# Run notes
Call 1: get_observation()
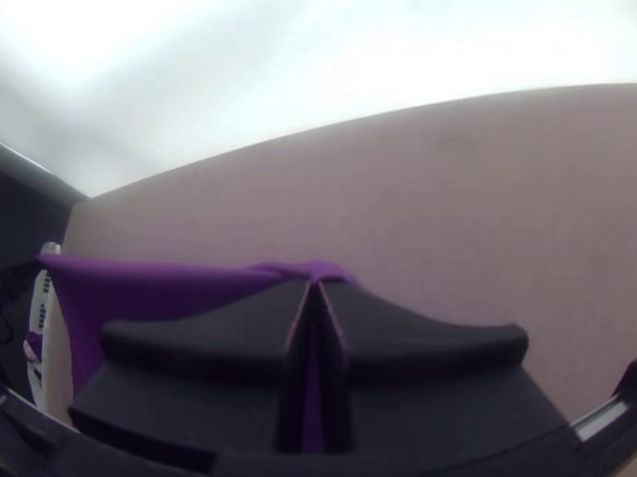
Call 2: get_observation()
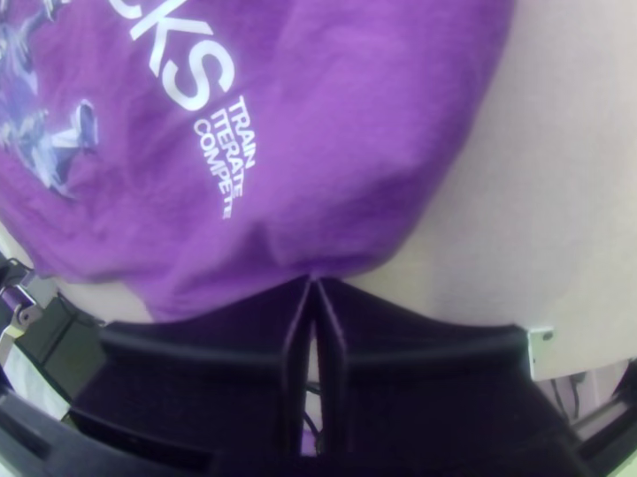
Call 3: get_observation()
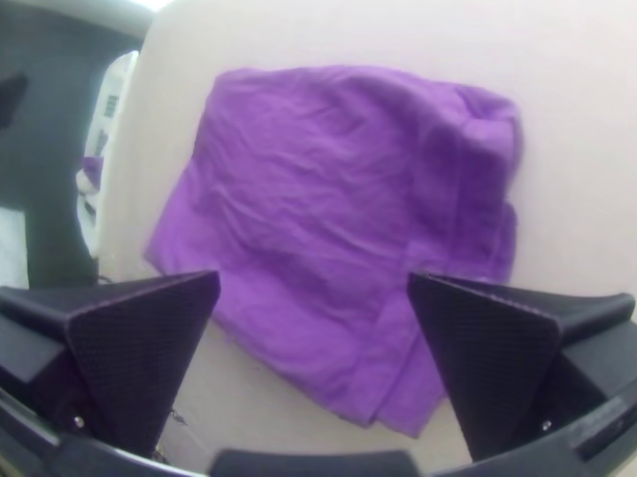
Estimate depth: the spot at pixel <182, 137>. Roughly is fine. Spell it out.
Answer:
Thirty-eight centimetres
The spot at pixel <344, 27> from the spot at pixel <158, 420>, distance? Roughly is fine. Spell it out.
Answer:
Thirty-one centimetres
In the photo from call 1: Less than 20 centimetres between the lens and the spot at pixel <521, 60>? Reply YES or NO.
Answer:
NO
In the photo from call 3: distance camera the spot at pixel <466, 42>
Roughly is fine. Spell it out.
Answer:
Eighteen centimetres
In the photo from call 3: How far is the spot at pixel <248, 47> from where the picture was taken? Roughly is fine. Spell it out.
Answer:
Thirty-one centimetres
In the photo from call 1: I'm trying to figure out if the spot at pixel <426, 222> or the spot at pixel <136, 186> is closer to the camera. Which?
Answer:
The spot at pixel <426, 222>
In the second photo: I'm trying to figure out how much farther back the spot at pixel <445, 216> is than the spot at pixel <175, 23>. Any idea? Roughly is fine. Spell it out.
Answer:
Four centimetres
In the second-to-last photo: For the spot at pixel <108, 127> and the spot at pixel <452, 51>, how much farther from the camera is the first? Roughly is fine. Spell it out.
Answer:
Four centimetres
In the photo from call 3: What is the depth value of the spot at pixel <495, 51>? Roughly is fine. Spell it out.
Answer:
Sixteen centimetres
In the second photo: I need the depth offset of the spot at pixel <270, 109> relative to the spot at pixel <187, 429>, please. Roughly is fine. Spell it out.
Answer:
Six centimetres
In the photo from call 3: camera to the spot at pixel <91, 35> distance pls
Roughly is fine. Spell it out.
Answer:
Ninety-two centimetres
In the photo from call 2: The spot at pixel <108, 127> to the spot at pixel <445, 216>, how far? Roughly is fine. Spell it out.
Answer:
Fourteen centimetres
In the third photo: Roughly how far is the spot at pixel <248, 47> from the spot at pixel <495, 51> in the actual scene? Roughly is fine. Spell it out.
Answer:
Twenty-eight centimetres
